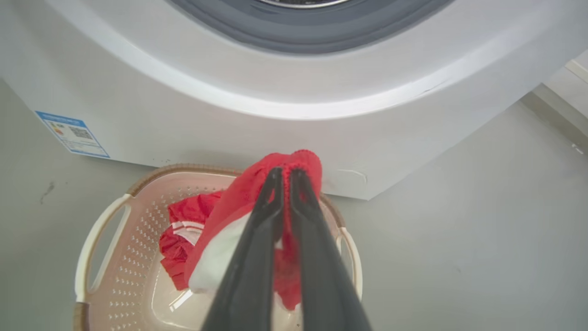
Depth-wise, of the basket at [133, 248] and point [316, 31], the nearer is point [316, 31].
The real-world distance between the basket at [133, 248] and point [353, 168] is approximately 36 cm.
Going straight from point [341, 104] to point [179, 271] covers 34 cm.
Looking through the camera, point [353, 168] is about 40 cm away.
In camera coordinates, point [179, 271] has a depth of 33 cm.
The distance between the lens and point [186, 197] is 36 cm.
